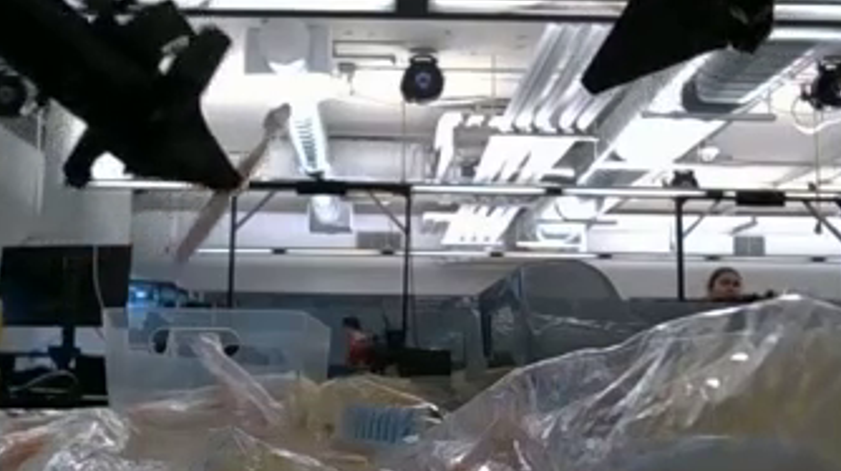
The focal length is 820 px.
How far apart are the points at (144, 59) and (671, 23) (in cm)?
33.2
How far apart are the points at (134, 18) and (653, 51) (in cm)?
33.9
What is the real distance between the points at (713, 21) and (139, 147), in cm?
37.6
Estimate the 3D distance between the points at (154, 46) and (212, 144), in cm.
7.6
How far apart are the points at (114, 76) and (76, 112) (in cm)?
3.6
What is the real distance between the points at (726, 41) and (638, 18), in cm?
5.4
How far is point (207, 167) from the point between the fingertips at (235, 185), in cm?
3.4
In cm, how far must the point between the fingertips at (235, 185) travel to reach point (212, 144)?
3.7
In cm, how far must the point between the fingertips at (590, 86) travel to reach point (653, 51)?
4.1
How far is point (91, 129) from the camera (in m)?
0.555
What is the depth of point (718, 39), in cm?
43.8
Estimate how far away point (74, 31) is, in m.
0.519
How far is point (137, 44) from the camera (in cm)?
54.7
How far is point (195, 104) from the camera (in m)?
0.497
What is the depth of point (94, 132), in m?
0.556
